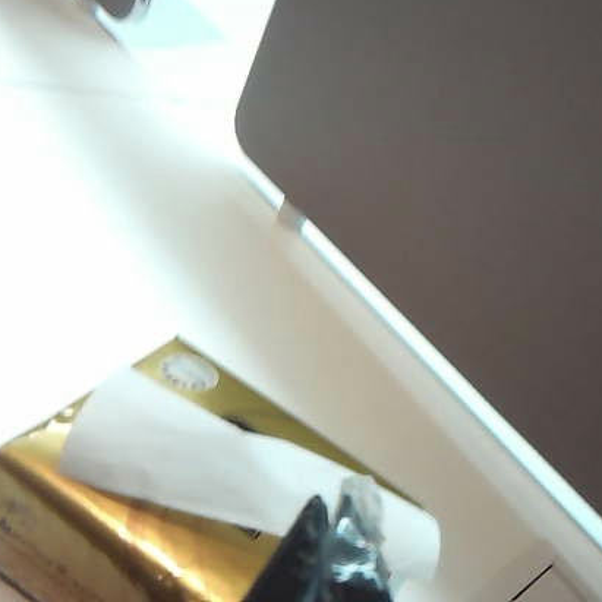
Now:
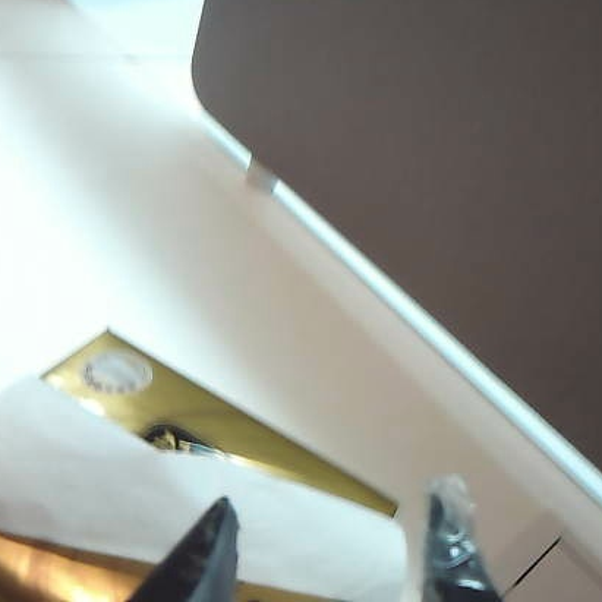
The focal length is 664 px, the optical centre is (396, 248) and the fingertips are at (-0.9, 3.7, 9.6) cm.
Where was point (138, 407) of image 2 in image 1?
[209, 402]
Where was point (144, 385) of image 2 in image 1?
[212, 385]
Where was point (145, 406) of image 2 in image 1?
[215, 401]
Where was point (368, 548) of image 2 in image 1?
[409, 530]
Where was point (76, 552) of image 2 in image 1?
[168, 512]
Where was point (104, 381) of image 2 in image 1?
[180, 378]
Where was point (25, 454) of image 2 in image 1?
[133, 427]
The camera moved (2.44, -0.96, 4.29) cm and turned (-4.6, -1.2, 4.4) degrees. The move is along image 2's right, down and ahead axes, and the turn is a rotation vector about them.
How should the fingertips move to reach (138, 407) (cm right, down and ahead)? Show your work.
Same point in image 1: (209, 402)
Lens distortion: small
With the camera's turn undone = (209, 402) rotated by (4.6, 1.2, -4.4) degrees = (237, 359)
Parallax in x = 237 - 138 = 99 px
Pixels from centre = 237 - 396 = -159 px
Depth = (focal length * move right - pixels from centre * move ahead) / parallax = (664 * 2.44 - (-159) * 4.29) / 99 = (1620.16 - (-682.11)) / 99 = 2302.27 / 99 = 23.3 cm
Right of the camera = (x - centre x) * depth / focal length = (138 - 396) * 23.3 / 664 = -9.1 cm
Down from the camera = (y - centre y) * depth / focal length = (407 - 248) * 23.3 / 664 = 5.6 cm
From the fingertips = (right, down, depth) - fingertips = (-9.1, 5.6, 23.3) - (-0.9, 3.7, 9.6) = (-8.2, 1.9, 13.7) cm
Between the fingers? no
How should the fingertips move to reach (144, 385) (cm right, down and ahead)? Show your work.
Same point in image 1: (212, 385)
Lens distortion: small
With the camera's turn undone = (212, 385) rotated by (4.6, 1.2, -4.4) degrees = (238, 343)
Parallax in x = 238 - 144 = 94 px
Pixels from centre = 238 - 396 = -158 px
Depth = (focal length * move right - pixels from centre * move ahead) / parallax = (664 * 2.44 - (-158) * 4.29) / 94 = (1620.16 - (-677.82)) / 94 = 2297.98 / 94 = 24.4 cm
Right of the camera = (x - centre x) * depth / focal length = (144 - 396) * 24.4 / 664 = -9.3 cm
Down from the camera = (y - centre y) * depth / focal length = (385 - 248) * 24.4 / 664 = 5.0 cm
From the fingertips = (right, down, depth) - fingertips = (-9.3, 5.0, 24.4) - (-0.9, 3.7, 9.6) = (-8.4, 1.3, 14.8) cm
Between the fingers? no
